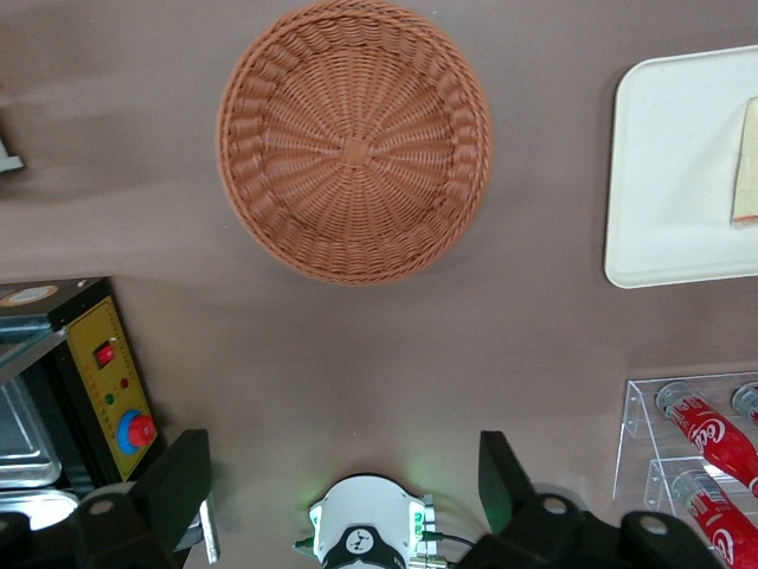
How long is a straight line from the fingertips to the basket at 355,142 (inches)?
Something like 16.4 inches.

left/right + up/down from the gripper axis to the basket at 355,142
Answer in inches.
Move the gripper 0.6 inches to the left and 6.2 inches up.

